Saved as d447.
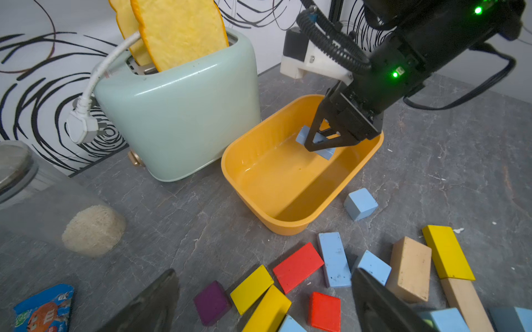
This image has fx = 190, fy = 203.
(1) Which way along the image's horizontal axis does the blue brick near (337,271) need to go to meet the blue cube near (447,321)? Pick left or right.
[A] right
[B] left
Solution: A
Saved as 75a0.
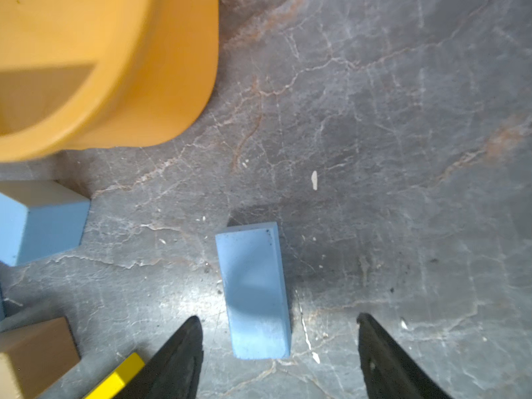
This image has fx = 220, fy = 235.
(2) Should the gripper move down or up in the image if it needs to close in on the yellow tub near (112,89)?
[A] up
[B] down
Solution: A
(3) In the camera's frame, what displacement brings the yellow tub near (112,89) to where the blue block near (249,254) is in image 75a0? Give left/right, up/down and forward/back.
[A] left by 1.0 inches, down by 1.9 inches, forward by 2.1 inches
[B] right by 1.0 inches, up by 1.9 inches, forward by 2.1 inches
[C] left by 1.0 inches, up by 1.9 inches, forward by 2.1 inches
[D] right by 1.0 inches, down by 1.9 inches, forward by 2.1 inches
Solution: D
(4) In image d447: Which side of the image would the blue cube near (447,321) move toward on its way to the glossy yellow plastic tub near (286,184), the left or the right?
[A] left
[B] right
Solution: A
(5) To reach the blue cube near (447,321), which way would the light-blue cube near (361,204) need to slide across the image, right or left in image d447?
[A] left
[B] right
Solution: B
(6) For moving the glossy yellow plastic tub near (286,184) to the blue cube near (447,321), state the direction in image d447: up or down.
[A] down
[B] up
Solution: A
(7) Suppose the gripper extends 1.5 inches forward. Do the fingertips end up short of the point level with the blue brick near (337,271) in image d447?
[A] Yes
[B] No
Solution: A
